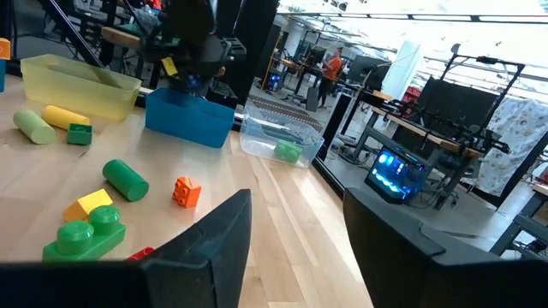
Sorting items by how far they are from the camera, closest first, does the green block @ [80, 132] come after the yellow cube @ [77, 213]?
Yes.
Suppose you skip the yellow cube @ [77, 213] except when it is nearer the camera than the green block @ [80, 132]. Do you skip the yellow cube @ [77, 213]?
No.
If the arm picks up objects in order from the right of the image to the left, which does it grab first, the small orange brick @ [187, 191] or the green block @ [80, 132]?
The small orange brick.
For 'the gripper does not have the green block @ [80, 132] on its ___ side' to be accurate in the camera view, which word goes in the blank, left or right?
Right.
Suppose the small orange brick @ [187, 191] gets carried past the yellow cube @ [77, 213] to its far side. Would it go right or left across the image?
Left.
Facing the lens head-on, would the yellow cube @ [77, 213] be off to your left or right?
Right.
